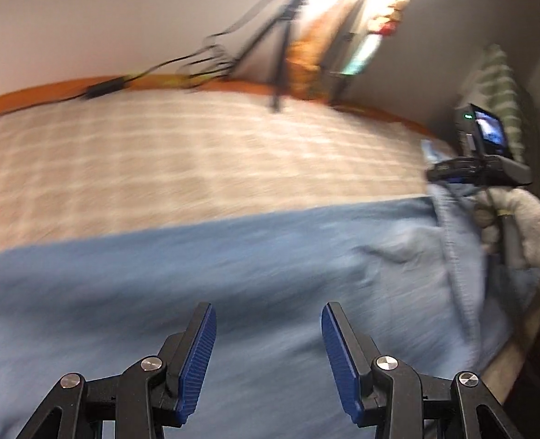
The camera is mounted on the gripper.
point (297, 125) depth estimate - 40.1 cm
point (289, 346) distance from point (160, 398) - 13.3 cm
point (289, 346) depth from viewpoint - 18.3 cm
point (459, 251) depth - 30.4 cm
point-to-point distance point (459, 251)–point (384, 88) - 47.1 cm
measured depth of point (384, 88) - 60.5 cm
more distant of point (202, 271) / point (345, 26) - point (345, 26)
